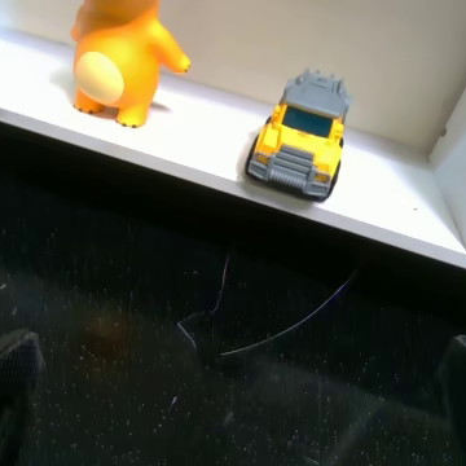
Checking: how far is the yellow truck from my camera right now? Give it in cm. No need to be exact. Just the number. 27
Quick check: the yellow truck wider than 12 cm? Nope
